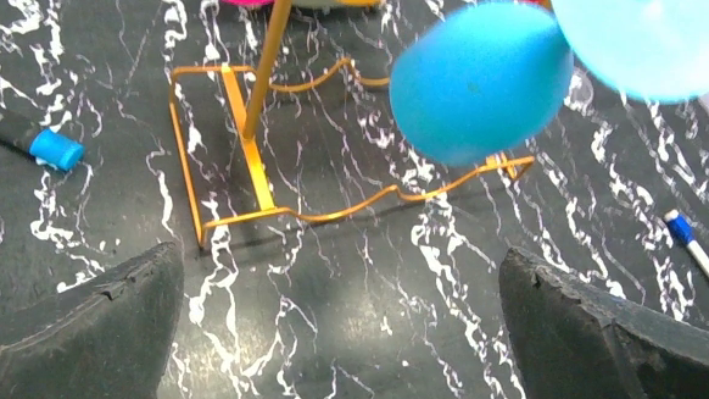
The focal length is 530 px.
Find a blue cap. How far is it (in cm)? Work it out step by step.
Position in the image: (55, 148)
Edge pixels: (35, 139), (77, 160)
Size in the image = √((77 - 35)² + (160 - 139)²) = 47 px
True size ≈ 3.8 cm
Depth = focal length · true size / size in the image = 530 · 3.8 / 47 = 42.9 cm
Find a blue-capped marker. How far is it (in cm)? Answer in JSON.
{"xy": [675, 221], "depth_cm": 61.1}
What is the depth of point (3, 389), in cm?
7.1
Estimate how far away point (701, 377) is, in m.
0.07
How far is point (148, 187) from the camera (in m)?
0.46
